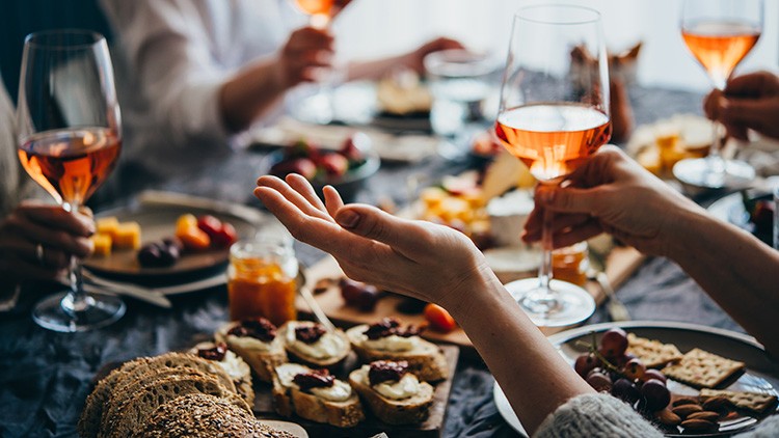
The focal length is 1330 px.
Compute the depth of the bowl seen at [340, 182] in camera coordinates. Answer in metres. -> Somewhere near 1.313 m.
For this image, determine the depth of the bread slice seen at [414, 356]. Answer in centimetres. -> I'd estimate 95.5 cm.
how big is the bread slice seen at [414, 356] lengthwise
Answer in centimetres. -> My estimate is 7.6 cm.
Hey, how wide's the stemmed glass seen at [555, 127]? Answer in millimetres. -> 81 mm wide.
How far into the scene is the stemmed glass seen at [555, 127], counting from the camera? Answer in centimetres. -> Roughly 94.2 cm from the viewpoint.
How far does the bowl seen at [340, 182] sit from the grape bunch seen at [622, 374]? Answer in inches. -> Estimated: 18.6 in.
